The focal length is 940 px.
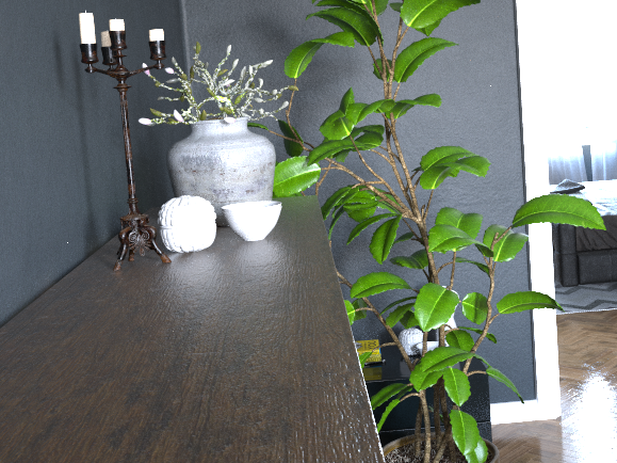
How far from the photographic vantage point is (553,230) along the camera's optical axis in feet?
19.1

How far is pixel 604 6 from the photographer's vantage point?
326 inches

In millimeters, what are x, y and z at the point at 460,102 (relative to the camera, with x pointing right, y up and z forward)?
(631, 531, 3864)

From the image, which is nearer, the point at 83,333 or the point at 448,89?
the point at 83,333

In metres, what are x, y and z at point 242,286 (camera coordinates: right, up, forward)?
(-0.10, -0.08, 1.41)

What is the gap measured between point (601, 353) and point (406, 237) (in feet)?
7.64

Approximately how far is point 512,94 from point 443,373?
1515mm

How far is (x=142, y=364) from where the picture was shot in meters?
1.03

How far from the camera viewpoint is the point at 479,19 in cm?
382

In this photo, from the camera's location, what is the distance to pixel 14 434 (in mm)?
841

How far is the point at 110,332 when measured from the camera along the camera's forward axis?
119 cm

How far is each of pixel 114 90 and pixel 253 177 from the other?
0.46 m

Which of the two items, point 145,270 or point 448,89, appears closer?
point 145,270

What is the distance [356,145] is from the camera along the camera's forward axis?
276cm

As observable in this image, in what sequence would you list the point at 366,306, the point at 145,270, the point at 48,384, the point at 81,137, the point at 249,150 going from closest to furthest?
the point at 48,384, the point at 145,270, the point at 81,137, the point at 249,150, the point at 366,306

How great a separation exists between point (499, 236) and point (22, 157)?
1815mm

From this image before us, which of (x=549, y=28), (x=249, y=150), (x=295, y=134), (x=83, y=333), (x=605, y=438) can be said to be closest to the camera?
(x=83, y=333)

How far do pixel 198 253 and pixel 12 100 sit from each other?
0.46 metres

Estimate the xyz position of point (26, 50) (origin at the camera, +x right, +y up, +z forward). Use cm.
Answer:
(-46, 29, 153)

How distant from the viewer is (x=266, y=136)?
12.7ft

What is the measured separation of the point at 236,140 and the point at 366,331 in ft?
6.84

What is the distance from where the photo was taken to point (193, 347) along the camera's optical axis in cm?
108

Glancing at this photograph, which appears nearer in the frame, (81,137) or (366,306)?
(81,137)
